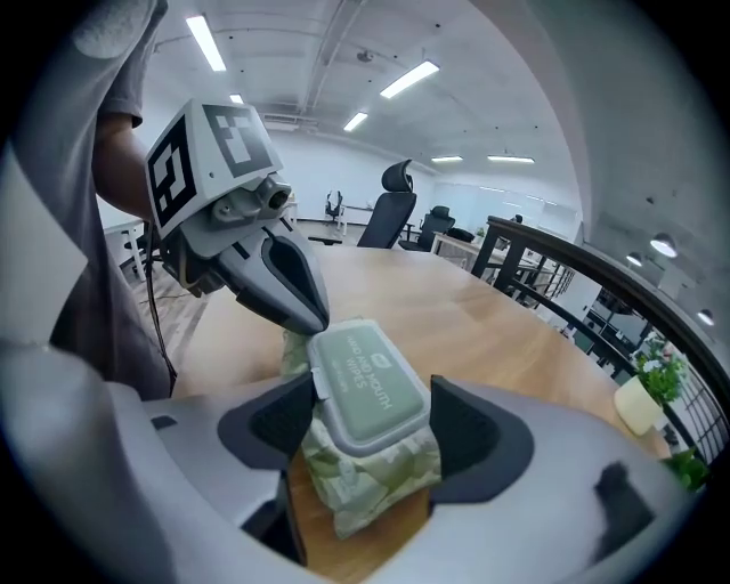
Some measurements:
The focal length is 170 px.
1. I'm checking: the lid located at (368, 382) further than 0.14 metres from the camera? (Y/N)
N
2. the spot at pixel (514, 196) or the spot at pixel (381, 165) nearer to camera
The spot at pixel (514, 196)
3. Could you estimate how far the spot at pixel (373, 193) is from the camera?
Roughly 5.53 metres
